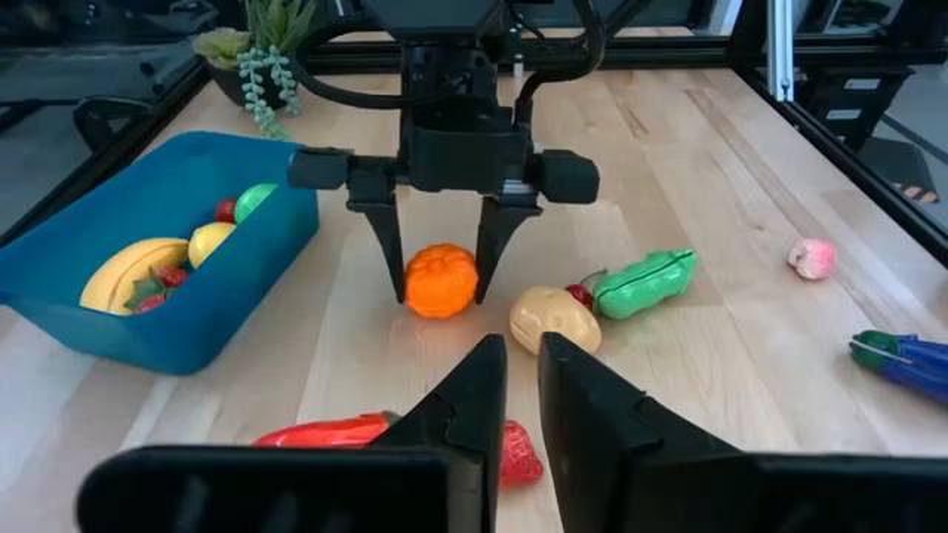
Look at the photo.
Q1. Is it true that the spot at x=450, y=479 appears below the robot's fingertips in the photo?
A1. Yes.

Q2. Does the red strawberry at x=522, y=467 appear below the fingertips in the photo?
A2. Yes.

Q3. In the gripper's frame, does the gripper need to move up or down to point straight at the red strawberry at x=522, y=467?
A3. Down.

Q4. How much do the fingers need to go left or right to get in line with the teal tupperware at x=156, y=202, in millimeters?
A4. 265 millimeters left.

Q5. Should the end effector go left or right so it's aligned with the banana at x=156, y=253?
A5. Left.

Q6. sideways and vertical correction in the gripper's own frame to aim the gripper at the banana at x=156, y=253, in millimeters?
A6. 239 millimeters left, 48 millimeters down.

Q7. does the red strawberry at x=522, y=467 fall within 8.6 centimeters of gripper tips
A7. No.

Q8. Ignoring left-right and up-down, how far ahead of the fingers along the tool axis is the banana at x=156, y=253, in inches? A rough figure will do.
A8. 9 inches.

